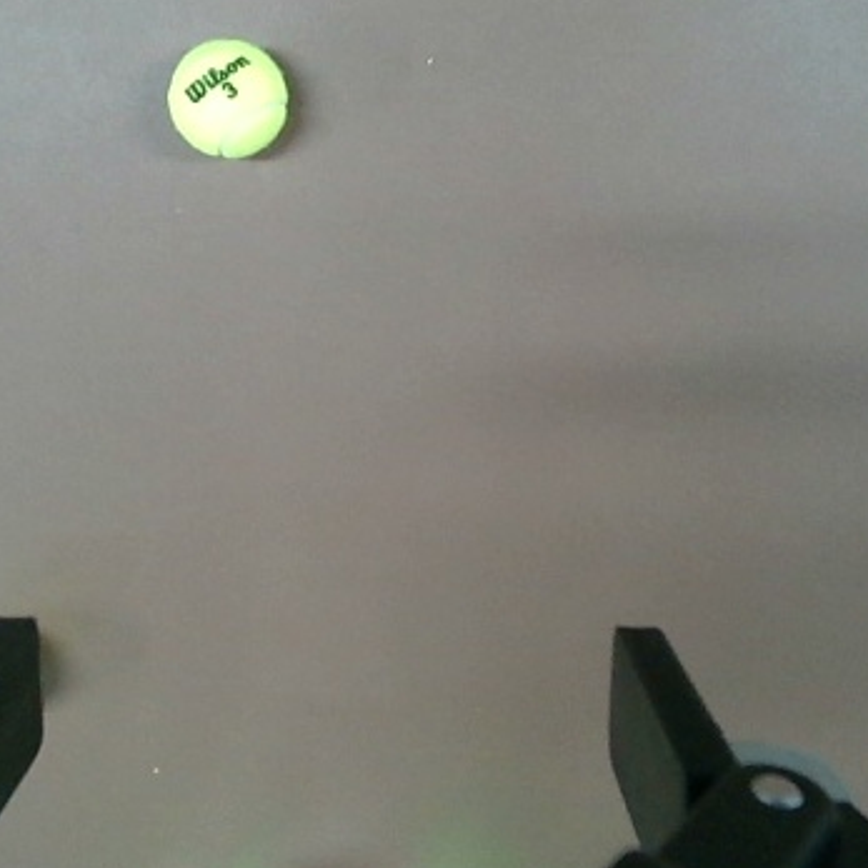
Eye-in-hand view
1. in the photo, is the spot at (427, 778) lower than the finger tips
yes
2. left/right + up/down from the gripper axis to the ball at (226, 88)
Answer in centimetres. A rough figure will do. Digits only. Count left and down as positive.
8, -15
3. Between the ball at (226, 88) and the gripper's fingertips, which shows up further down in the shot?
the gripper's fingertips
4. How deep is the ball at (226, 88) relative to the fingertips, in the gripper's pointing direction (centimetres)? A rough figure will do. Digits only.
39
